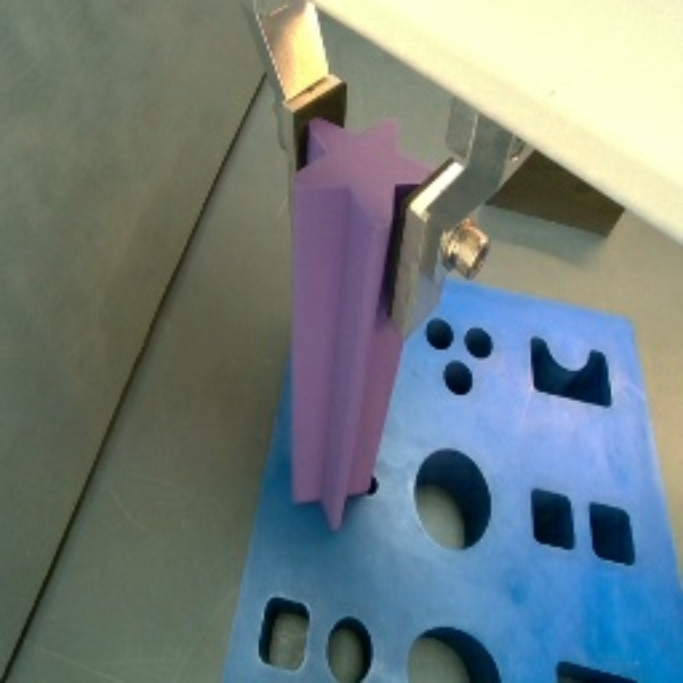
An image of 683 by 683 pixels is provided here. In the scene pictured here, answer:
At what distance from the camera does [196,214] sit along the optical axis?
1.232 feet

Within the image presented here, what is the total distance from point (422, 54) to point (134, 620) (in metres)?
0.276

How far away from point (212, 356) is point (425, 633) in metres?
0.208

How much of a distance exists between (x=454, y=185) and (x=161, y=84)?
340mm

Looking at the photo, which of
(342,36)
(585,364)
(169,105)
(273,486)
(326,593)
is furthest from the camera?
(342,36)

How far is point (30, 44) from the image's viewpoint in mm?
286

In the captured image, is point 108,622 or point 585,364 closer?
point 108,622

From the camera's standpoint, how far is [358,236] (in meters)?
0.126

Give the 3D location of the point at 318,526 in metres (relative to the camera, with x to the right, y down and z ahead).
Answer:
(-0.008, 0.075, 0.227)

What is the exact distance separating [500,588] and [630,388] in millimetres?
138

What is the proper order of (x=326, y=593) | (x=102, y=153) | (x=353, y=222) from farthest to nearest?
(x=102, y=153) > (x=326, y=593) > (x=353, y=222)

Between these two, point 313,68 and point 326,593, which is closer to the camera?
point 313,68

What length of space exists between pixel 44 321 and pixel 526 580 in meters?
0.314

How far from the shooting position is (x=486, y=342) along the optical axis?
28.5 cm

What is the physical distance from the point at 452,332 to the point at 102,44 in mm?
315

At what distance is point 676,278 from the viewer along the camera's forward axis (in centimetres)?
36.9

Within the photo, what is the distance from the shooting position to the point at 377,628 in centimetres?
20.8

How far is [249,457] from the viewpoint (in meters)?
0.294

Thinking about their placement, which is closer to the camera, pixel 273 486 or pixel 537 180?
pixel 273 486

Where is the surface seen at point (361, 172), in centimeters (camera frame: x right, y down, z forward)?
(0.9, -3.9, 12.7)

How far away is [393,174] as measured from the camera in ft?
0.420

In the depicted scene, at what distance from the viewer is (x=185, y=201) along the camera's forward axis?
367 millimetres

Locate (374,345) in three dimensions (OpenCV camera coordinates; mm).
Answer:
(15, 0, 153)
